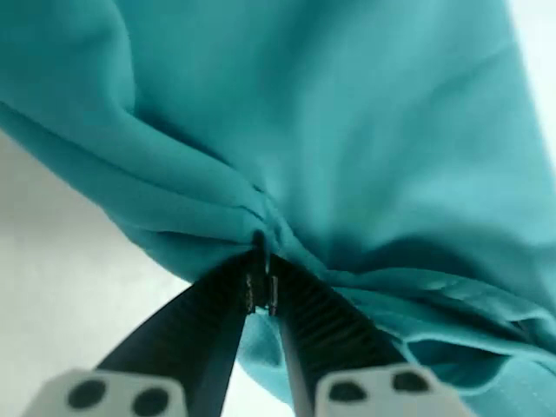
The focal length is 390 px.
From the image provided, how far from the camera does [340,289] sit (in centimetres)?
13.9

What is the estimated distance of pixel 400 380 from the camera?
7.5 cm

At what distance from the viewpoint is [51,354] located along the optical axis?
159 mm

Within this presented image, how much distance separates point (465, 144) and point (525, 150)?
1.9 centimetres

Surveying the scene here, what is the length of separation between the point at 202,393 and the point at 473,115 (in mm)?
106

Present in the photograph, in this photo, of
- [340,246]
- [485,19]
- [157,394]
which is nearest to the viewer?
[157,394]

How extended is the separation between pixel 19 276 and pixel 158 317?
8.0 cm

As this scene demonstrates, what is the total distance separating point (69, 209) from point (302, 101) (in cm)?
8.5

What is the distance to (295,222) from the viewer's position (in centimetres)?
13.4

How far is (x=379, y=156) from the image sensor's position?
0.125 metres

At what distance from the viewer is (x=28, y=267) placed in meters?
0.142

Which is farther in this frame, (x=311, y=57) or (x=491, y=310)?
(x=491, y=310)

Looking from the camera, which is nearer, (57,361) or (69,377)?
(69,377)

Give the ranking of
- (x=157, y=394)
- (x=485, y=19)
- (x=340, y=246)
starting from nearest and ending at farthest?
(x=157, y=394), (x=485, y=19), (x=340, y=246)

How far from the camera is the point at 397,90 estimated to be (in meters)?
0.118

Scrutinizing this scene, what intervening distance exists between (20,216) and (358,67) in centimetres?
12.0

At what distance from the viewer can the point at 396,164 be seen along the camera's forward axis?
0.410 feet

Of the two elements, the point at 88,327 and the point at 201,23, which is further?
the point at 88,327

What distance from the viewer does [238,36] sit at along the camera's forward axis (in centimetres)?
11.2

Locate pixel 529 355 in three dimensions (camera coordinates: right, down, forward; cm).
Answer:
(9.4, 5.6, 14.4)

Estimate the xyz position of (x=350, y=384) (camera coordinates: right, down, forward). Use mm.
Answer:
(15, 34, 75)

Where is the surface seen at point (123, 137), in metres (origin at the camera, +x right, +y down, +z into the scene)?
(-0.046, -0.020, 0.121)
